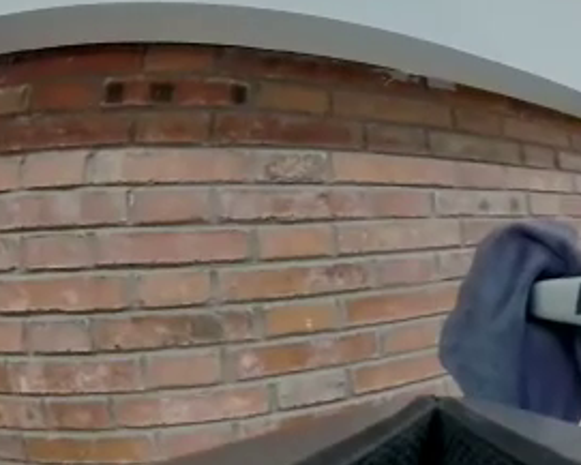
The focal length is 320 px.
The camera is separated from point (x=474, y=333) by 19.1 centimeters.
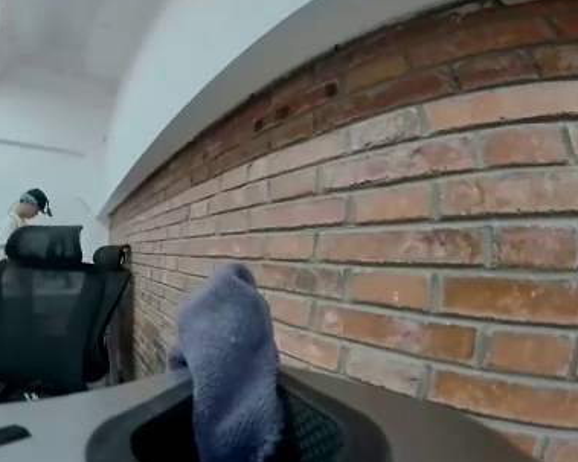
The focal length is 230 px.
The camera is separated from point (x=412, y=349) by 27.2 centimeters.
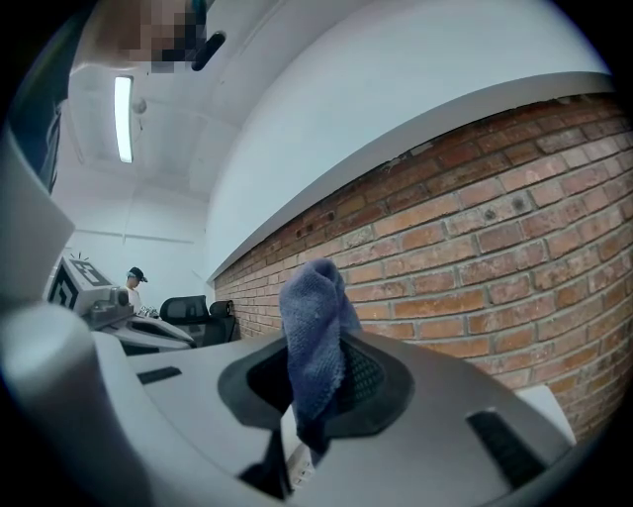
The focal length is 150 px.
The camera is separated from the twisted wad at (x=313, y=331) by 7.9 centimeters.
